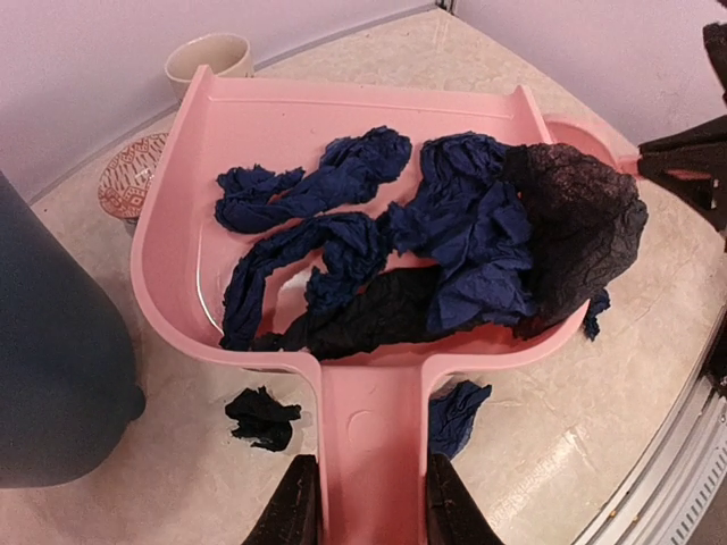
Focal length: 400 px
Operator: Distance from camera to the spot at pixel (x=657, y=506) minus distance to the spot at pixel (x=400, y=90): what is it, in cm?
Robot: 12.8 cm.
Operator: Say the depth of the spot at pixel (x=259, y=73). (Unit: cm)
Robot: 54.0 cm.
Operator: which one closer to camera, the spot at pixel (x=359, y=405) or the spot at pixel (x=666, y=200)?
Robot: The spot at pixel (x=359, y=405).
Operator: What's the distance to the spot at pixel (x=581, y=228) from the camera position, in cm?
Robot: 9.7 cm.
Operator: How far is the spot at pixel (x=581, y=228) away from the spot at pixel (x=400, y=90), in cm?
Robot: 9.9 cm.
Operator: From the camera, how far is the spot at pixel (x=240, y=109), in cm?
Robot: 15.1 cm.
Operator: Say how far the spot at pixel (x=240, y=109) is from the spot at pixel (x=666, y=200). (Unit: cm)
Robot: 58.8 cm.
